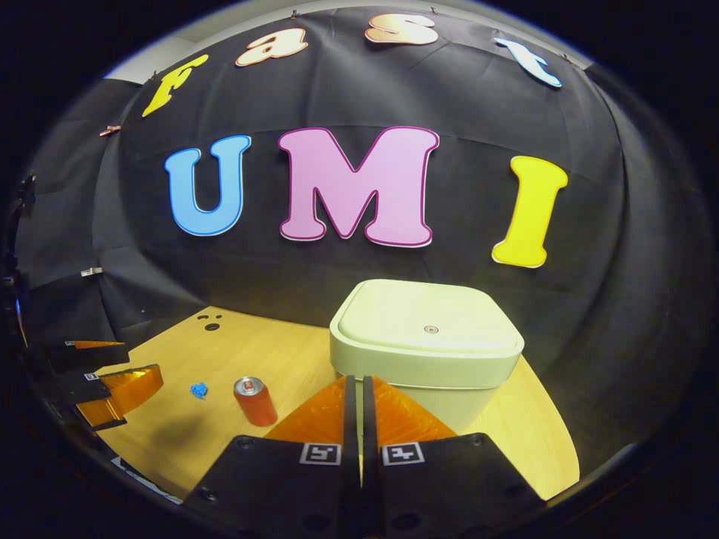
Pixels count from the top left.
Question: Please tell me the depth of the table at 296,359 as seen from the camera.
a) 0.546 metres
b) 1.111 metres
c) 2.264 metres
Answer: a) 0.546 metres

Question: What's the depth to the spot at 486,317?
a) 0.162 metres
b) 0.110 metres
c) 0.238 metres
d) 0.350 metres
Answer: c) 0.238 metres

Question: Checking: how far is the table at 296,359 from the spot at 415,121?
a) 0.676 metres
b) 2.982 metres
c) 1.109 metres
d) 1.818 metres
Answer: a) 0.676 metres

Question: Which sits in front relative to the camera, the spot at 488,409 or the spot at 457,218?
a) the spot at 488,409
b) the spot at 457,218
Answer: a) the spot at 488,409

